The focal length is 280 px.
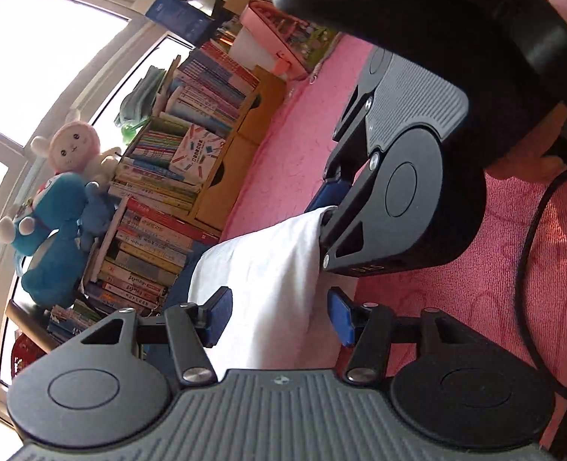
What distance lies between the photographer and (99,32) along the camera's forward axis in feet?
2.079

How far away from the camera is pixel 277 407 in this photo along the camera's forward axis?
4.8cm

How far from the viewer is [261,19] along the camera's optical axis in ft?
1.663

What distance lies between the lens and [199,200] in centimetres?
58.0

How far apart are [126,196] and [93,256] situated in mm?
158

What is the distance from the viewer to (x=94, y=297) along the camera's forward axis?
17.85 inches

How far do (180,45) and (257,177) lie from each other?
27.03 inches

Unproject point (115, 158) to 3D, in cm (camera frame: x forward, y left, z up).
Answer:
(58.4, 41.3, 17.7)

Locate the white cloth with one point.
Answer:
[267,253]

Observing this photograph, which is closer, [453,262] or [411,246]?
[411,246]

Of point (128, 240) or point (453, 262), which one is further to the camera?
point (128, 240)

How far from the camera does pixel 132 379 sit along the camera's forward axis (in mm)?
50

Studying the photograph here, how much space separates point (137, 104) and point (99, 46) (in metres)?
0.382

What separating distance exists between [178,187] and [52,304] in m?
0.395

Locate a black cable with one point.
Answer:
[529,245]

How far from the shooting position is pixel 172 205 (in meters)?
0.607

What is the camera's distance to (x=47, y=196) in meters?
0.418

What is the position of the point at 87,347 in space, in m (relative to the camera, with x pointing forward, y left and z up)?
(0.058, 0.054, -0.032)

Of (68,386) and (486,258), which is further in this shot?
(486,258)
